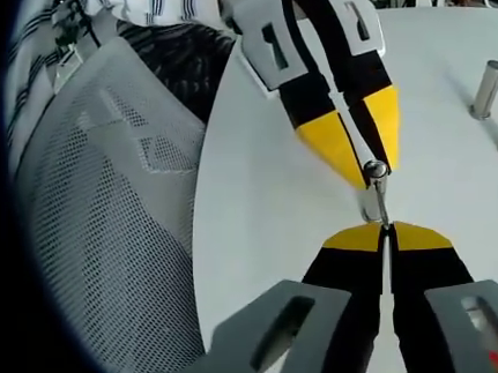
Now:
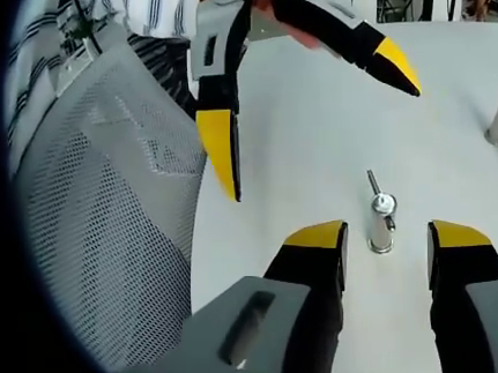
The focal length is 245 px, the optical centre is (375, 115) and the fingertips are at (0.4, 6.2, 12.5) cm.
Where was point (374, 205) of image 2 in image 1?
[365, 171]
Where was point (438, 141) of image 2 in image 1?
[423, 117]
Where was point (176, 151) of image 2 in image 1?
[179, 146]
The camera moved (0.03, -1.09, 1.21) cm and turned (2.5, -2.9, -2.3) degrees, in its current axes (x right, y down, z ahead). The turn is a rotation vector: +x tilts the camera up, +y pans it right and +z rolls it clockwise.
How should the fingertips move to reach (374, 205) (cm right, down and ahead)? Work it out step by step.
Same point in image 1: (365, 171)
Lens distortion: too large to triangulate
Depth ≈ 11.9 cm
Right of the camera ≈ 0.0 cm
Down from the camera ≈ 4.6 cm
Offset = (right, down, depth) - fingertips = (0.0, 4.6, 11.9) - (0.4, 6.2, 12.5) = (-0.4, -1.6, -0.6) cm
Is that point where the fingertips would close? maybe
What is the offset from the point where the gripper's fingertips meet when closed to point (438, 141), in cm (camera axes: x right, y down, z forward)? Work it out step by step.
Same point in image 1: (423, 117)
Lens distortion: too large to triangulate
Depth ≈ 23.7 cm
Right of the camera ≈ 6.3 cm
Down from the camera ≈ 2.6 cm
Offset = (right, down, depth) - fingertips = (6.3, 2.6, 23.7) - (0.4, 6.2, 12.5) = (5.9, -3.6, 11.2) cm
Is that point where the fingertips would close? no
